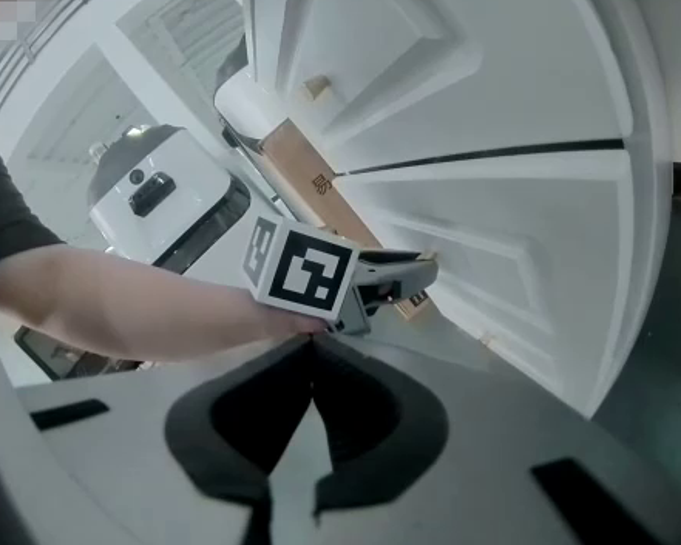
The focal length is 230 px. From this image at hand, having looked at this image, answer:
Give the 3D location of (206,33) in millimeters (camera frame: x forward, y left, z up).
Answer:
(1457, 1449, 2575)

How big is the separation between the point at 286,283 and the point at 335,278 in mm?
37

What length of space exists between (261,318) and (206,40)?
128.73 inches

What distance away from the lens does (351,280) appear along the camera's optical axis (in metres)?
0.194

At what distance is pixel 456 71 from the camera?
3.40 inches

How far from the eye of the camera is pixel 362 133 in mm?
211

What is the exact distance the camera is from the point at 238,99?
2.010 ft

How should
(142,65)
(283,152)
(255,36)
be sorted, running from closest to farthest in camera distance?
(255,36), (283,152), (142,65)

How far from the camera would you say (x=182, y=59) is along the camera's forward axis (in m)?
1.548

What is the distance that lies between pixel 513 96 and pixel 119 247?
958 millimetres

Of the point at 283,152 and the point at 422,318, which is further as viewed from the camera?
the point at 422,318

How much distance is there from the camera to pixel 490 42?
0.200 feet

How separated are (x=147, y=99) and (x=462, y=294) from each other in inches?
73.73

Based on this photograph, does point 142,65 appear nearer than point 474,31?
No

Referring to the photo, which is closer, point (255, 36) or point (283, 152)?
point (255, 36)

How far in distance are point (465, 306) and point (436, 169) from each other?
29.7 cm

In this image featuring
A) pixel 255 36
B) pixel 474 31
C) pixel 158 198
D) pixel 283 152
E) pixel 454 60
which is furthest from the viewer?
pixel 158 198

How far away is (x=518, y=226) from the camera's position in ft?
0.485

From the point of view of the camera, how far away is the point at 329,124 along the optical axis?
245mm

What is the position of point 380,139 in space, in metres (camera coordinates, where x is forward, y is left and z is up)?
(0.196, -0.041, 0.123)

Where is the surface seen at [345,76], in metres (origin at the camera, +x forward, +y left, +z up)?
(0.149, -0.008, 0.158)

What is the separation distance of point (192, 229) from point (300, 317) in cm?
66.3

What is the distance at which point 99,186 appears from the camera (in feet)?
1.644
